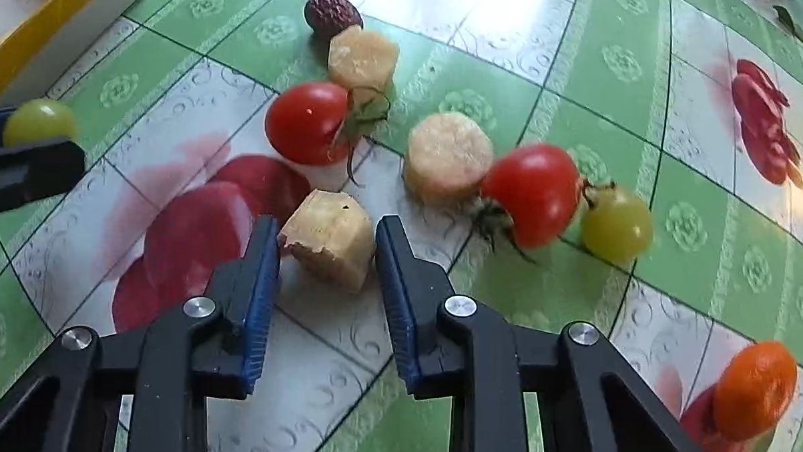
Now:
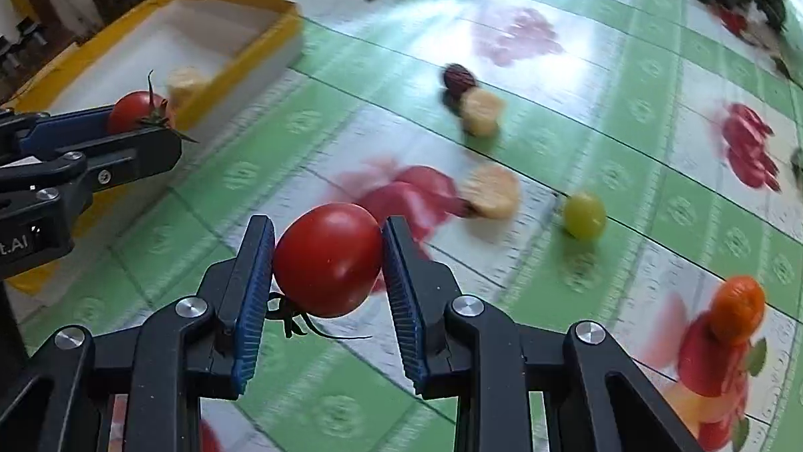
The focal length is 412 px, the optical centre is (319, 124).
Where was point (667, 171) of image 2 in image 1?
[664, 161]
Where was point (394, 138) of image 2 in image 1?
[226, 110]
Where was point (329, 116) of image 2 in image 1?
[150, 80]
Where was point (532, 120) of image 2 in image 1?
[451, 77]
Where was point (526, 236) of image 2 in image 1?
hidden
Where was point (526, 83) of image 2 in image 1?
[445, 20]
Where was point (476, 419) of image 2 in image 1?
on the gripper
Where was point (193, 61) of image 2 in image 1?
hidden
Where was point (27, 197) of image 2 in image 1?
on the gripper
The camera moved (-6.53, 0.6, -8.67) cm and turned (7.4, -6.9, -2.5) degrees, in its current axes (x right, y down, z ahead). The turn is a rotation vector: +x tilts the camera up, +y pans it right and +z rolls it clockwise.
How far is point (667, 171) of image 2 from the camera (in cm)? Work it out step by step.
Match in image 1: (664, 161)
Lens distortion: too large to triangulate
Depth by eye: about 18.9 cm
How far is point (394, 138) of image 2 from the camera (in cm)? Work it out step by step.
Match in image 1: (226, 110)
Lens distortion: small
With the camera's turn undone = (226, 110) rotated by (-7.4, 6.9, 2.5) degrees = (276, 160)
Parallax in x = 276 - 394 = -118 px
Pixels from centre = 276 - 319 = -43 px
Depth = (focal length * move right - pixels from centre * move ahead) / parallax = (412 * (-6.53) - (-43) * (-8.67)) / (-118) = (-2690.36 - 372.81) / (-118) = -3063.17 / (-118) = 26.0 cm
